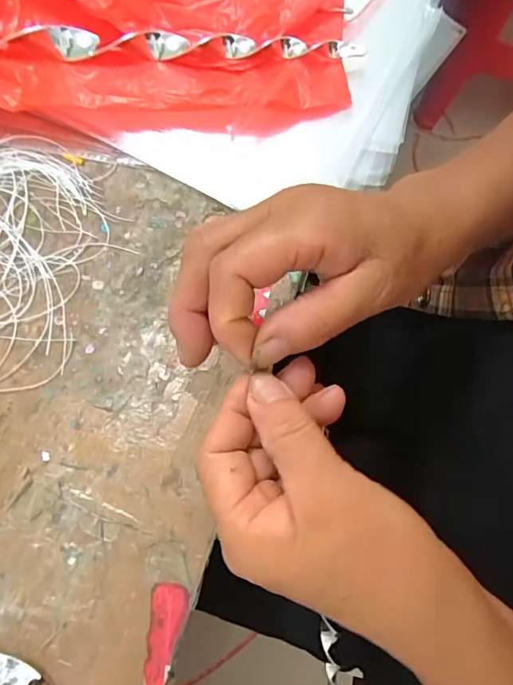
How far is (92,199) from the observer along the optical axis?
0.32 meters

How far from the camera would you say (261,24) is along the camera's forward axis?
34.3cm

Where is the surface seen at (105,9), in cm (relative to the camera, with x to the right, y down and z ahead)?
(-10.4, -23.0, 34.3)

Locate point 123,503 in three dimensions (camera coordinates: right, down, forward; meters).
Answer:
(-0.070, 0.086, 0.255)

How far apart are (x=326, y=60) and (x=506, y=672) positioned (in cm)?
36.9

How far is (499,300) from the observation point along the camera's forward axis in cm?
27.4

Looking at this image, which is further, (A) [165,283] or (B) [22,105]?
(B) [22,105]

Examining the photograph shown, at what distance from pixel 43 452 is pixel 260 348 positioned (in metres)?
0.15

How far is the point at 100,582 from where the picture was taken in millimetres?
242

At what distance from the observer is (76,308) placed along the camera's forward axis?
0.29 m

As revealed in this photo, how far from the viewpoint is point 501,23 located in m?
1.05

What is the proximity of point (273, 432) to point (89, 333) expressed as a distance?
0.15 metres

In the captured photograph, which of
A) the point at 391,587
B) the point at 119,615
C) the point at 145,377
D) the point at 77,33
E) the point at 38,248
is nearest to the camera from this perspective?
the point at 391,587

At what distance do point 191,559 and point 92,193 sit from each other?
23.6 cm

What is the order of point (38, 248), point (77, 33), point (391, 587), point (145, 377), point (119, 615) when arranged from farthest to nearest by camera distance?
1. point (77, 33)
2. point (38, 248)
3. point (145, 377)
4. point (119, 615)
5. point (391, 587)

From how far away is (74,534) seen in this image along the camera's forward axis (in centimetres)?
25.0

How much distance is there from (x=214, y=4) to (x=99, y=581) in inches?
14.95

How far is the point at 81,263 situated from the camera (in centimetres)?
30.4

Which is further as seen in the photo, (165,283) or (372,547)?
(165,283)

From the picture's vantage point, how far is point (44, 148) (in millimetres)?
336

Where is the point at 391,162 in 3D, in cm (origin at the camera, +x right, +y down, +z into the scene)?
(9.4, -12.3, 32.3)

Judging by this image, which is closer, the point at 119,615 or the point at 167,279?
the point at 119,615

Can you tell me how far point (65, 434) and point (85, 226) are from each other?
133 millimetres
